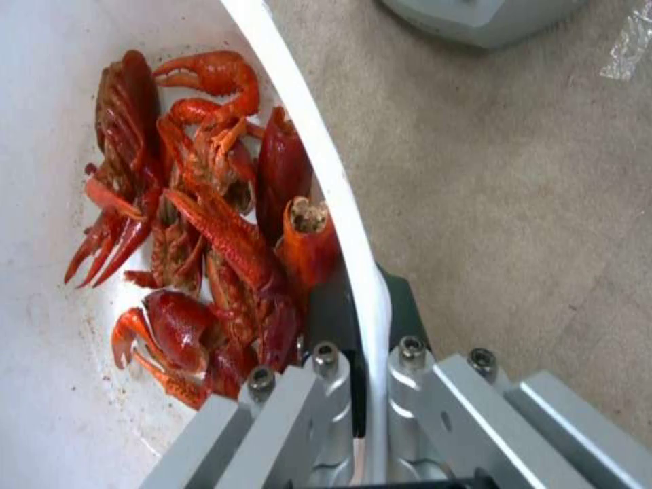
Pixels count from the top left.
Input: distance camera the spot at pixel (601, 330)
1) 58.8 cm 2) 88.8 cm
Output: 1)
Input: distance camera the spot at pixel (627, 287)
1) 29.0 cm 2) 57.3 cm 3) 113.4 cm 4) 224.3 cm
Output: 2)
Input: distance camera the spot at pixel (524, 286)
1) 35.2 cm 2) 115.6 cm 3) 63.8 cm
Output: 3)
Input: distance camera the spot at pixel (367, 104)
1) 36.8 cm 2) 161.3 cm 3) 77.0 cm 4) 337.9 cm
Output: 3)
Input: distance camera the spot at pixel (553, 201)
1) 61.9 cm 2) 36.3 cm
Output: 1)
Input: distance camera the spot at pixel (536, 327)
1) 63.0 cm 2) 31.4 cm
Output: 1)
